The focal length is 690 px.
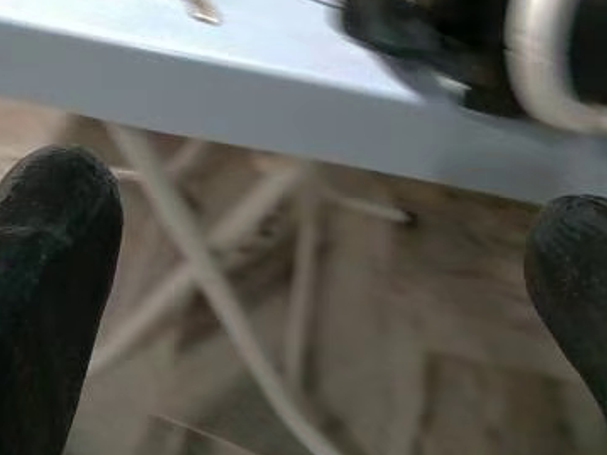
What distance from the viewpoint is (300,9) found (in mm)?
289

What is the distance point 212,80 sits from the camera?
26.2 centimetres

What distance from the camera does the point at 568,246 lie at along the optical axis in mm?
94

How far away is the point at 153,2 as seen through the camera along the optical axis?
0.277 meters

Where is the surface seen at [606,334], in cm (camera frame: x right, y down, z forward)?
(3.7, 1.3, 8.6)

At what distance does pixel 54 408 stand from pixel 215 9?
23.0 cm

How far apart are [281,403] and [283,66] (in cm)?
61.2

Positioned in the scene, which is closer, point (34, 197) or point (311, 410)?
point (34, 197)

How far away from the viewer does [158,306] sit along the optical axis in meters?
0.766

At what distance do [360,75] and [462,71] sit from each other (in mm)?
41

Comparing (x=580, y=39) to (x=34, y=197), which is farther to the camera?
(x=580, y=39)

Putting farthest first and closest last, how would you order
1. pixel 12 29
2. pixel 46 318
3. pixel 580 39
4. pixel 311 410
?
pixel 311 410, pixel 12 29, pixel 580 39, pixel 46 318

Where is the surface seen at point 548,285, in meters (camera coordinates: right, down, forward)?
(0.035, 0.008, 0.100)

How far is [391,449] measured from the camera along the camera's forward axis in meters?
0.924

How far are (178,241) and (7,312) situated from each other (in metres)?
0.562

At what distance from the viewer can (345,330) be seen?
99.2 centimetres

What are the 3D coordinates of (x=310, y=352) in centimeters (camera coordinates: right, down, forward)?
(0.9, 17.2, 97.6)

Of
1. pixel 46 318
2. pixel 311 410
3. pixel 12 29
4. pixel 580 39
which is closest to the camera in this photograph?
pixel 46 318

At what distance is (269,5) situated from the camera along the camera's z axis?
11.32 inches

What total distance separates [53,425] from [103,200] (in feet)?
0.097

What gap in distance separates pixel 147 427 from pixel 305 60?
73.5cm

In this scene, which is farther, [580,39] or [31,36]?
[31,36]

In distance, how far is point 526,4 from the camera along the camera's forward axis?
7.77 inches
